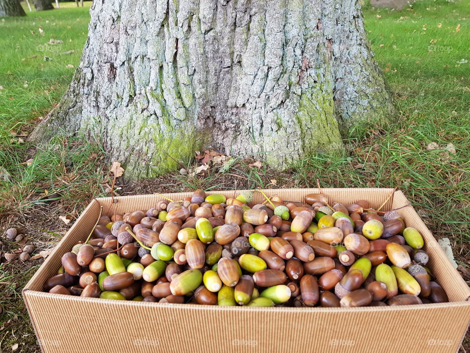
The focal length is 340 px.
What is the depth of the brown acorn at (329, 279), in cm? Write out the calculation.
Edge pixels: (339, 269), (321, 288)
True size: about 2.4 cm
Apparent size = sqrt((339 - 321)^2 + (288 - 269)^2) = 26 px
Distance from the camera = focal length * true size / apparent size = 340 * 2.4 / 26 = 31.4 cm
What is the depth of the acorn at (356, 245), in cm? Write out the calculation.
Edge pixels: (343, 243), (369, 244)
True size: about 2.5 cm
Apparent size = sqrt((369 - 343)^2 + (244 - 243)^2) = 26 px
Distance from the camera = focal length * true size / apparent size = 340 * 2.5 / 26 = 32.7 cm
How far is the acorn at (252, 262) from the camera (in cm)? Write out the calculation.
Edge pixels: (238, 258), (266, 268)
True size: about 2.8 cm
Apparent size = sqrt((266 - 238)^2 + (268 - 258)^2) = 30 px
Distance from the camera = focal length * true size / apparent size = 340 * 2.8 / 30 = 31.7 cm
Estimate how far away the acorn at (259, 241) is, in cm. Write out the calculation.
Edge pixels: (249, 241), (270, 241)
True size: about 2.1 cm
Apparent size = 270 - 249 = 21 px
Distance from the camera = focal length * true size / apparent size = 340 * 2.1 / 21 = 34.0 cm
